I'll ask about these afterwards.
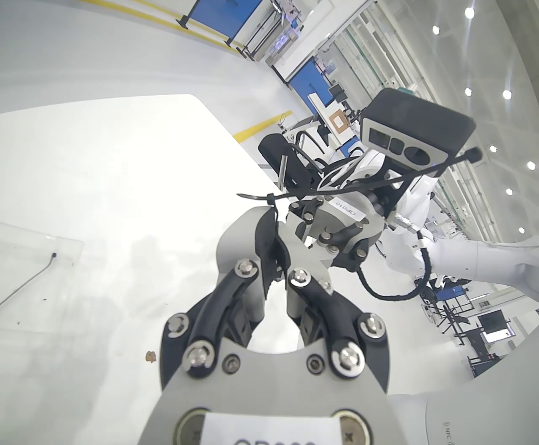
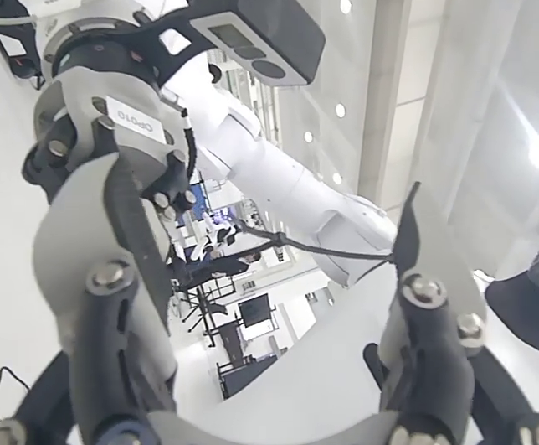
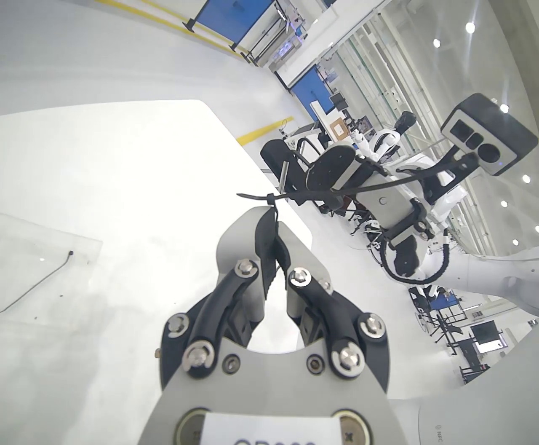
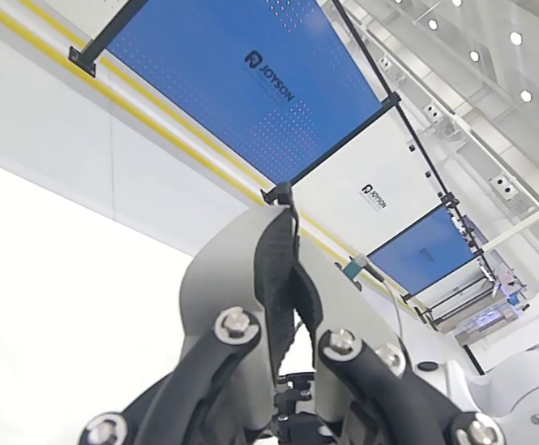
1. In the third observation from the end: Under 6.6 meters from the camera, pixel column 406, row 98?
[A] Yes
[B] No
[A] Yes
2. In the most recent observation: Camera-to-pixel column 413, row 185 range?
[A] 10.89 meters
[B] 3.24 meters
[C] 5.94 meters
[B] 3.24 meters
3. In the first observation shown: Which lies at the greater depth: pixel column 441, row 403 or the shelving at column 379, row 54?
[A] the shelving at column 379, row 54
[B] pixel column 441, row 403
[A] the shelving at column 379, row 54
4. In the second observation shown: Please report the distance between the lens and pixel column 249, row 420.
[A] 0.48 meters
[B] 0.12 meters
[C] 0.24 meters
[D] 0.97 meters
[A] 0.48 meters
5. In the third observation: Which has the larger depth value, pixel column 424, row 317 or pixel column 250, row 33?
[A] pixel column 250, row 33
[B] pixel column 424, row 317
[B] pixel column 424, row 317
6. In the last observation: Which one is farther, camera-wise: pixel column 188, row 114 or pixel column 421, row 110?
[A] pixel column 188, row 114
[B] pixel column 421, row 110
[B] pixel column 421, row 110
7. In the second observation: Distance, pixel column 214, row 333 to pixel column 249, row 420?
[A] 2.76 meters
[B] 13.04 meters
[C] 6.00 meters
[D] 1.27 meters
[C] 6.00 meters
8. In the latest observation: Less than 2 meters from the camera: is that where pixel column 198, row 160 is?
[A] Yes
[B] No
[B] No
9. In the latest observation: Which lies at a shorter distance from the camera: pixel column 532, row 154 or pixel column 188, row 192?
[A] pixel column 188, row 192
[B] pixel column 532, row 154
[A] pixel column 188, row 192
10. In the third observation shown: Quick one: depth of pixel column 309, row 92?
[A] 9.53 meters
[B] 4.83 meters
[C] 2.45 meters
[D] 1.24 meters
[B] 4.83 meters
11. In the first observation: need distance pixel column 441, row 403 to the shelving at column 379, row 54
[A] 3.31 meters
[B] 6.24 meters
[B] 6.24 meters
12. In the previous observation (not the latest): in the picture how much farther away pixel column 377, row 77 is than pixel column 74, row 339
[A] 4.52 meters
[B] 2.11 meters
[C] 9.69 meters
[A] 4.52 meters
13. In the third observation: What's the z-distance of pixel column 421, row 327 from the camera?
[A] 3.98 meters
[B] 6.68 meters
[A] 3.98 meters
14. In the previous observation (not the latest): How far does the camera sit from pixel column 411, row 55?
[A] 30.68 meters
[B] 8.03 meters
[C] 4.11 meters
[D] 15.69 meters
[C] 4.11 meters
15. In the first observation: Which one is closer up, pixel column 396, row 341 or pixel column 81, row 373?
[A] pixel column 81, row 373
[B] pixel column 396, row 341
[A] pixel column 81, row 373
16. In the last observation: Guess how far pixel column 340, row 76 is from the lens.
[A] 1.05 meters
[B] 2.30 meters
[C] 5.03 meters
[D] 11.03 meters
[B] 2.30 meters
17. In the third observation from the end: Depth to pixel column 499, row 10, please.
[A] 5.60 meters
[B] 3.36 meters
[B] 3.36 meters
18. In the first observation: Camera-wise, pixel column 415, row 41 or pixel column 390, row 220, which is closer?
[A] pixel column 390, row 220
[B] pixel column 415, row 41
[A] pixel column 390, row 220
